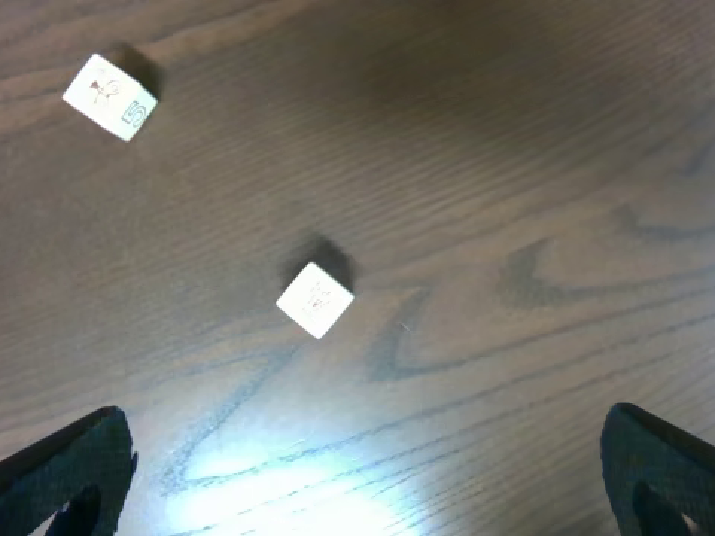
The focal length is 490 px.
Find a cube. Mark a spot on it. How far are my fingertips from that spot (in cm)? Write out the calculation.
Where the fingertips would meet: at (358, 443), depth ≈ 9.5 cm
Cube: at (315, 300), depth ≈ 25.6 cm
Ahead = object depth - fingertip depth = 25.6 - 9.5 = 16.1 cm
Right of the fingertips ≈ -2.3 cm
Down from the fingertips ≈ -1.7 cm
Distance = sqrt(ahead^2 + right^2 + down^2) = sqrt(16.1^2 + (-2.3)^2 + (-1.7)^2) = 16.4 cm
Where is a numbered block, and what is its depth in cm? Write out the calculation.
Position in the image: (106, 96)
Edge pixels: (94, 121), (127, 74)
Span in the image = sqrt((127 - 94)^2 + (121 - 74)^2) = 57 px
Real span ≈ 3.1 cm
Depth = focal length * real span / span in the image = 490 * 3.1 / 57 = 26.6 cm
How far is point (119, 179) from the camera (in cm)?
28.5
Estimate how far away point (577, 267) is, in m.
0.293
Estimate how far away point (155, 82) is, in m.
0.287
